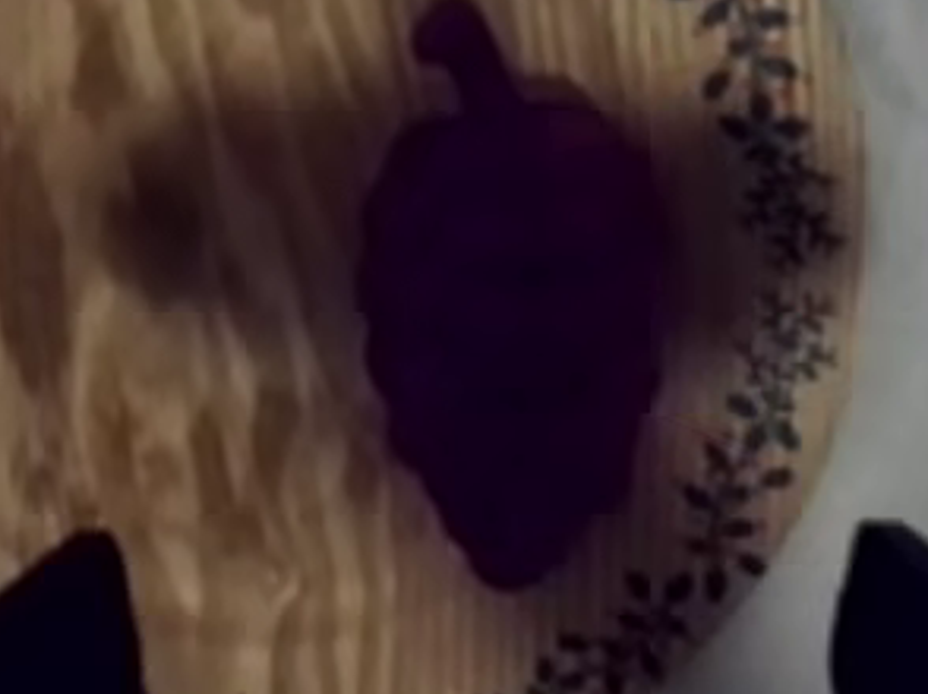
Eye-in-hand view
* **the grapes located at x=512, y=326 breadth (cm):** 6
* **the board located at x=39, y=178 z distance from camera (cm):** 29
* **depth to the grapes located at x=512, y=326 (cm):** 24
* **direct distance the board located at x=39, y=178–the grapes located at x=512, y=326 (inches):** 5
